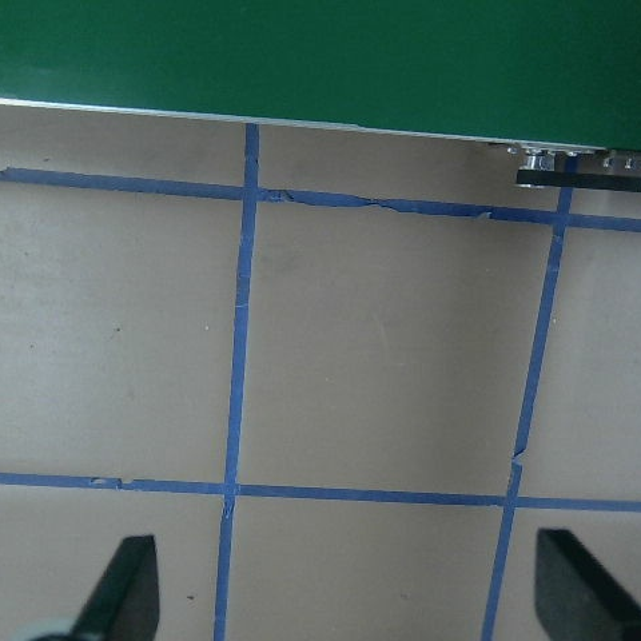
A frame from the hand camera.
How far does the camera sit from the glossy green conveyor belt in centimetres? Format: JSON
Answer:
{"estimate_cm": 38.0}
Relative to the gripper, how far over to the left or right is the glossy green conveyor belt in centimetres? Format: JSON Count right as positive.
Answer:
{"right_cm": 18.5}
What vertical offset, in the gripper frame, lies between the glossy green conveyor belt and the gripper's approach axis in centimetres? Format: JSON Positive means down.
Answer:
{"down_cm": -19.0}
